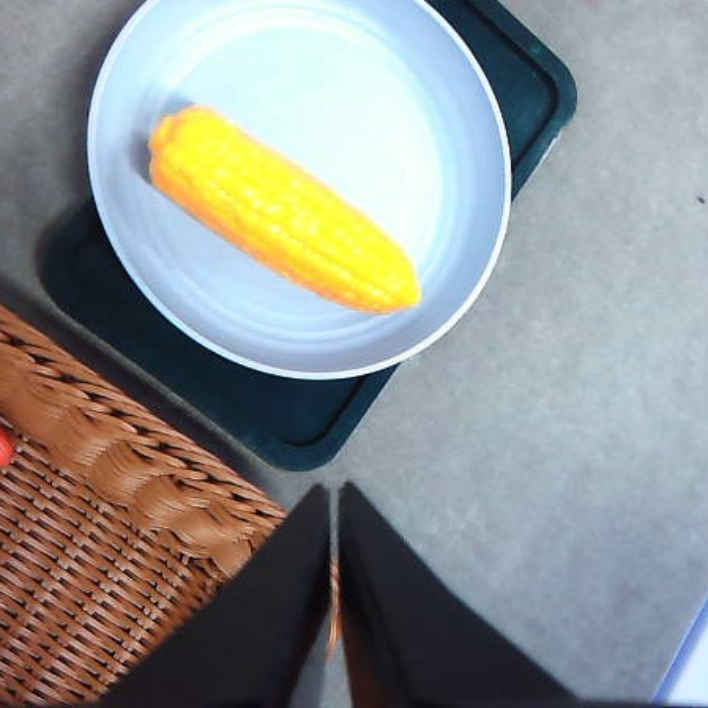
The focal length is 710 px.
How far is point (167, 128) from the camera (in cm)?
31.8
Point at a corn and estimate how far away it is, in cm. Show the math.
Location: (281, 208)
Edge pixels: (156, 130), (412, 305)
Size in the image = √((412 − 156)² + (305 − 130)²) = 310 px
True size ≈ 14.2 cm
Distance from the camera = focal length × true size / size in the image = 710 × 14.2 / 310 = 32.5 cm
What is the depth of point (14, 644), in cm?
29.7
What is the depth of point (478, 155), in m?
0.366
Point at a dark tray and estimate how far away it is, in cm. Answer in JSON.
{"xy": [294, 420], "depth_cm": 34.7}
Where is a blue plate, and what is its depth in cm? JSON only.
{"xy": [447, 101], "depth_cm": 37.0}
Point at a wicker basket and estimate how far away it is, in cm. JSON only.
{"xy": [57, 566], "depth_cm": 30.5}
